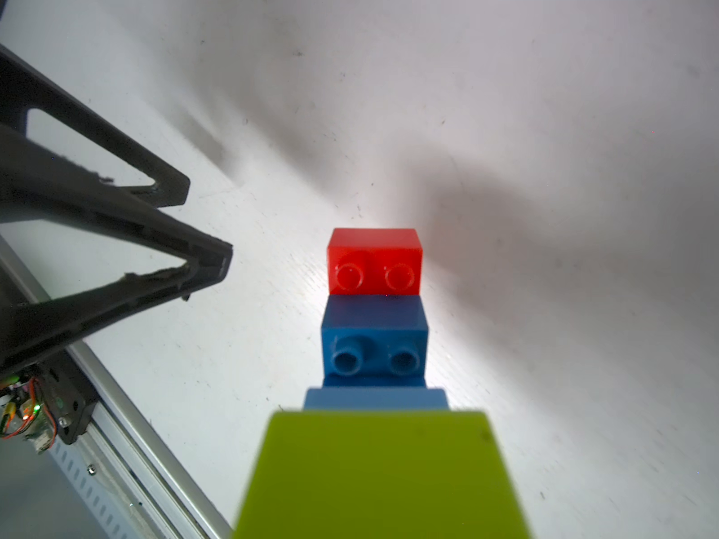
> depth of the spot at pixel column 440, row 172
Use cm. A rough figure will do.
14 centimeters
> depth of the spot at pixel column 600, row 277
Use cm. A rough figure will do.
12 centimeters
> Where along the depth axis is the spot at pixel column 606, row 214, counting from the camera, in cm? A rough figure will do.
12 centimeters
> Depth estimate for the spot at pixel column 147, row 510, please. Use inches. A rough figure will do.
11 inches
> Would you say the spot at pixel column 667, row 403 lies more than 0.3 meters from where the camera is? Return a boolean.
False
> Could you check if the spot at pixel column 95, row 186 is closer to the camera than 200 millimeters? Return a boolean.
True
